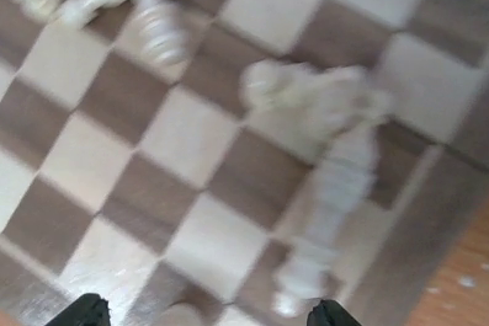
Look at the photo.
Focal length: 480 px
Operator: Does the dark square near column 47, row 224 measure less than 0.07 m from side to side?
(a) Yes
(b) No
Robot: a
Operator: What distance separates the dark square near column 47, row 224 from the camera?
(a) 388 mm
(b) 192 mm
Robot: b
